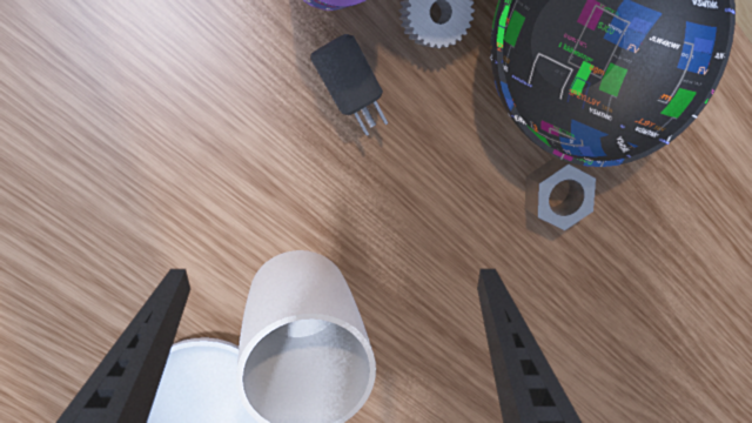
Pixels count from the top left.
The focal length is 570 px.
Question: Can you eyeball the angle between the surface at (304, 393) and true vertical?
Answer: 1 deg

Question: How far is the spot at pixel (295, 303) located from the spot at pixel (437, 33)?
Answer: 0.168 metres

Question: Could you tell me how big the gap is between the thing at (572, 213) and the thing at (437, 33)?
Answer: 0.104 metres

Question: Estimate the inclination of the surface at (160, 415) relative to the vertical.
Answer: 42 deg

